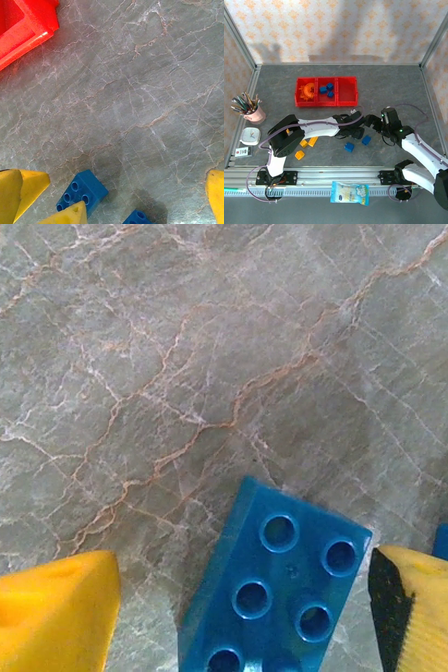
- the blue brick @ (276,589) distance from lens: 98 millimeters
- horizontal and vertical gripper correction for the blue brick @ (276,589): right 8 millimeters, then down 7 millimeters
